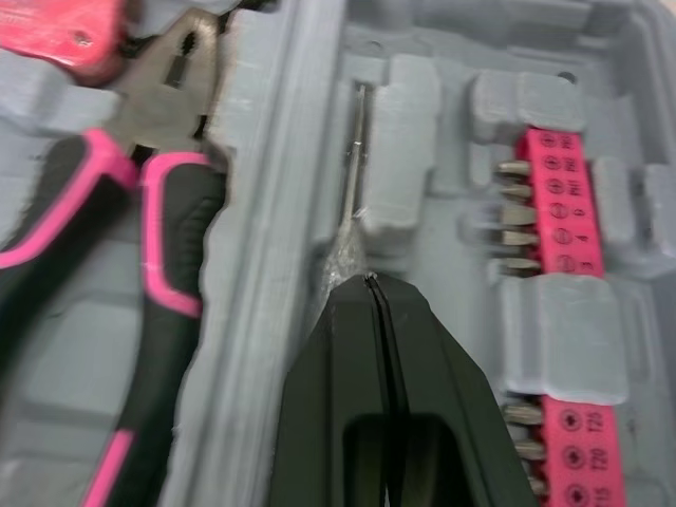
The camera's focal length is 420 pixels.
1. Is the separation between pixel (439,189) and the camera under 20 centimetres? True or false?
True.
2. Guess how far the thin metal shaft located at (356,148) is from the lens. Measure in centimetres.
12.3
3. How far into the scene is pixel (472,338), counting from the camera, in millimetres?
109
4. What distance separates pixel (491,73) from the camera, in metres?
0.130
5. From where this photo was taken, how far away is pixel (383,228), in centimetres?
11.1
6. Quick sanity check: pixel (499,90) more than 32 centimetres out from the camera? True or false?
False.
